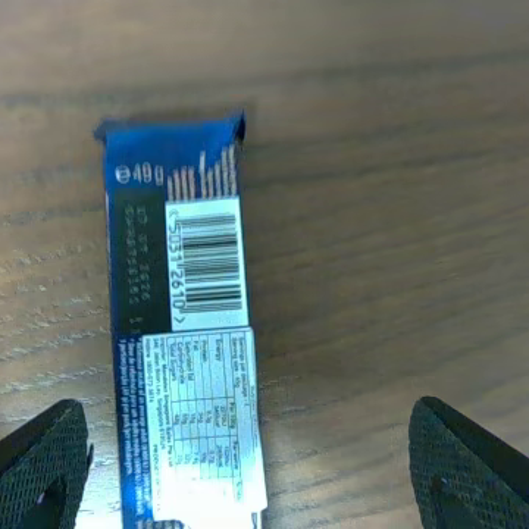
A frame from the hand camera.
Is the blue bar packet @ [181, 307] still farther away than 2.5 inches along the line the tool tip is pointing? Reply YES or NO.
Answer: NO
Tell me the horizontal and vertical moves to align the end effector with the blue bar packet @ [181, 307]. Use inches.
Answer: 0.6 inches left, 0.5 inches up
